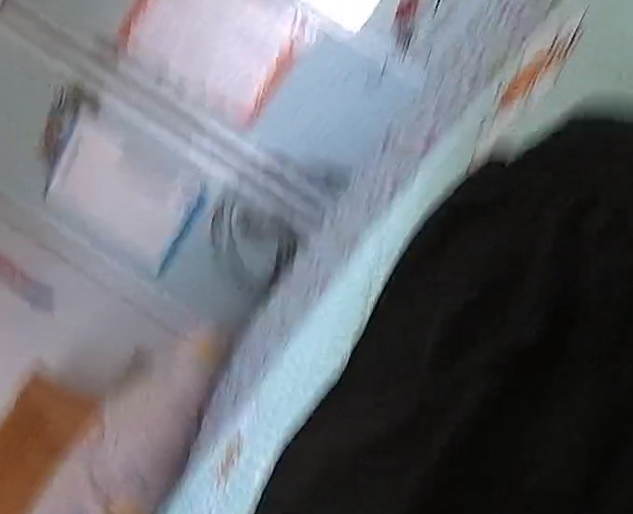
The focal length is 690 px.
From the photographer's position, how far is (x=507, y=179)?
293mm

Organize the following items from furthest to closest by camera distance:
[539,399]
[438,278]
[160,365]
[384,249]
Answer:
[160,365], [384,249], [438,278], [539,399]

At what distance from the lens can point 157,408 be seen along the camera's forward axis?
1.679m

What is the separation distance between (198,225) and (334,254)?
1.828m

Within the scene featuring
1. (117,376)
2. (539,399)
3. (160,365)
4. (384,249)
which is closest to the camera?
(539,399)

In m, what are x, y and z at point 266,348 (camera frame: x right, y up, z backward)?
(-0.084, -0.151, -1.171)

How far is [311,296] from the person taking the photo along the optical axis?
1086 millimetres

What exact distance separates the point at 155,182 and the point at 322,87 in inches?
31.21

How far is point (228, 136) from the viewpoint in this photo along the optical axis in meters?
2.688

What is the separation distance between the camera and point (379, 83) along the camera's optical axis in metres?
2.487

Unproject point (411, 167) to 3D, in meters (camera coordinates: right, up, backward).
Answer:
(0.126, 0.122, -0.938)

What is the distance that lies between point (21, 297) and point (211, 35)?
4.135 feet

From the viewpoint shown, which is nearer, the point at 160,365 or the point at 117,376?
the point at 160,365

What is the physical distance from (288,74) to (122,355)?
128.7cm

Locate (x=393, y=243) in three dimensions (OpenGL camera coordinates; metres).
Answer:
(0.075, 0.014, -0.687)

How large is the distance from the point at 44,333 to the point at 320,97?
4.557 feet

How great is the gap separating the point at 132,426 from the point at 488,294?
1510mm

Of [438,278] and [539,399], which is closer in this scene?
[539,399]

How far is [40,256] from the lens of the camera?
2.932 meters

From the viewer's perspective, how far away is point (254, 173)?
2.728 m

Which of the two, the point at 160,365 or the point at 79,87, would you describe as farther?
the point at 79,87

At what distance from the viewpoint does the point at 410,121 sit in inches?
49.85

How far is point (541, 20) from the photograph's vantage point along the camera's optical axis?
0.714 meters
